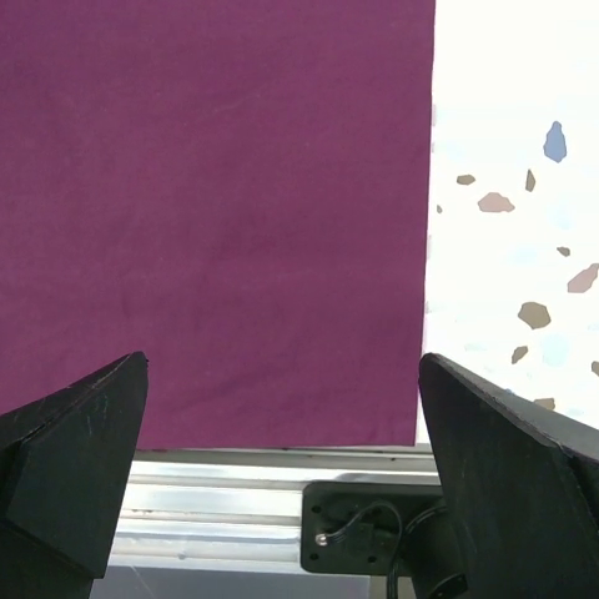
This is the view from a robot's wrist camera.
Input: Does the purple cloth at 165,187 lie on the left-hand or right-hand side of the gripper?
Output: left
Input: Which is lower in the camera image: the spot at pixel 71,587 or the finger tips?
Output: the spot at pixel 71,587
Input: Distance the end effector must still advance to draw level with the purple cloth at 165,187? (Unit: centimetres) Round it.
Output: 15
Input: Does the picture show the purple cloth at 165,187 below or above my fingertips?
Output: above
